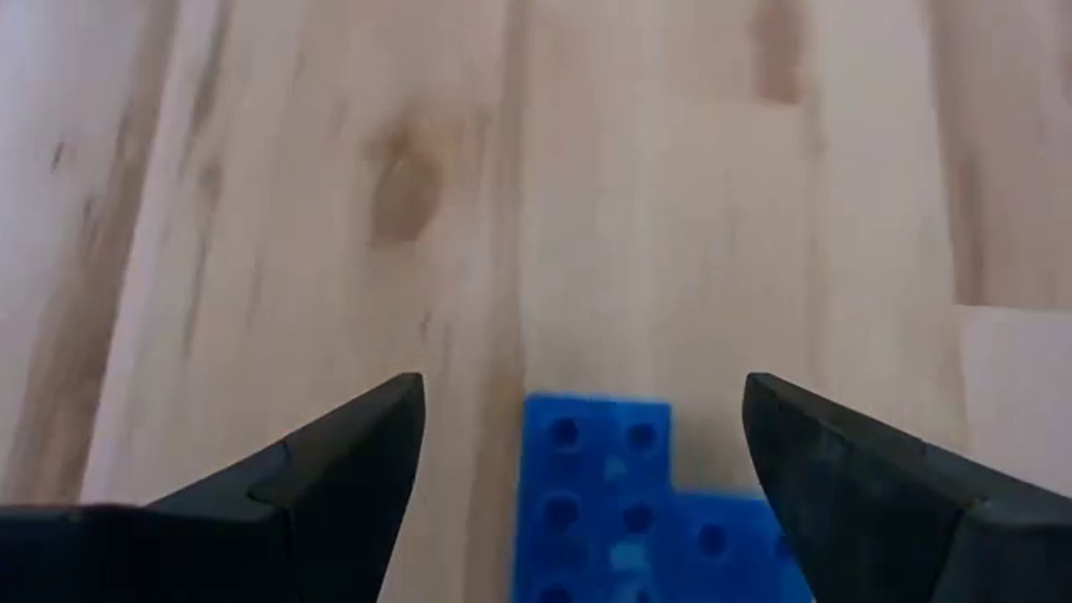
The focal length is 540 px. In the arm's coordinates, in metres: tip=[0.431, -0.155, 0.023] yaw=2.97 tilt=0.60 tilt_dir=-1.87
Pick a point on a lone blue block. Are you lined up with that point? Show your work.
Lone blue block: pixel (628, 505)
Spot straight below the gripper: (580, 405)
Error right in the picture ≈ 0.010 m
Error up in the picture ≈ -0.022 m
Picture right, in the arm's axes = (cos(yaw), sin(yaw)) = (cos(2.97), sin(2.97)) = (-0.985, 0.171)
Picture up, in the arm's axes = (-sin(yaw), cos(yaw)) = (-0.171, -0.985)
Move = error right × picture right + error up × picture up = 0.010 × (-0.985, 0.171) + (-0.022) × (-0.171, -0.985) = (-0.006, 0.023) m
Goal = tip + move = (0.431, -0.155) + (-0.006, 0.023) = (0.425, -0.132) m
Length of the move = √((-0.006)² + 0.023²) = 0.024 m
Lined up (within 0.02 m)? 0.024 ≥ 0.02, so no
